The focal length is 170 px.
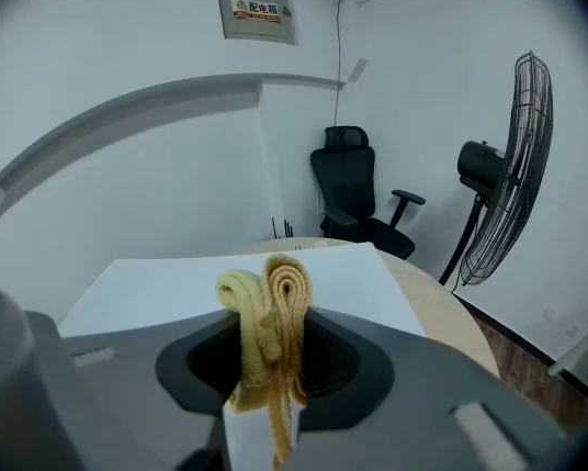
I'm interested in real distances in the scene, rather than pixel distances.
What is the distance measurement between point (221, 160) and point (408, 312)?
3.393 feet

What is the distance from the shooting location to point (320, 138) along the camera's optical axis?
3.501ft

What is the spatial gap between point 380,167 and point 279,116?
2.723ft

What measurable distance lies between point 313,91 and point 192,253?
133.8cm

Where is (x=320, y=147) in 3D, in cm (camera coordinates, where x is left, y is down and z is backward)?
(-20.0, -62.2, -109.9)

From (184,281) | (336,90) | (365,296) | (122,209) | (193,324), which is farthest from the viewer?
(336,90)

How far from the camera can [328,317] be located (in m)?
0.085

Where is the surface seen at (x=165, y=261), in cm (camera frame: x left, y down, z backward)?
(20.4, 4.4, -22.0)

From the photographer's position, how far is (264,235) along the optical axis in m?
1.273

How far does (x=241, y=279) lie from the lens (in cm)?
9.7

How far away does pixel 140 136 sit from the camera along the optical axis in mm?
556

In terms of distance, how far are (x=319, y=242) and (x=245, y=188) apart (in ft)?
2.145

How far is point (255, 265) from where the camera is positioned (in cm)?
20.5

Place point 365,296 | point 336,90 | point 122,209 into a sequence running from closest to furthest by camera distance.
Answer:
1. point 365,296
2. point 122,209
3. point 336,90

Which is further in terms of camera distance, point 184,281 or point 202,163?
point 202,163

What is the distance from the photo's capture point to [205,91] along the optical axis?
0.639m

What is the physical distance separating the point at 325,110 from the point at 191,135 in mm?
884

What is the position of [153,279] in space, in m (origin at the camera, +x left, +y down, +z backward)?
(0.201, 0.066, -0.189)

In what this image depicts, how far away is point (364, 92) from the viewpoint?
947mm

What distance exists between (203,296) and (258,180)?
1.001 metres

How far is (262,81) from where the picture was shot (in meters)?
0.704

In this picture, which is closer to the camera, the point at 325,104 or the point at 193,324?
the point at 193,324
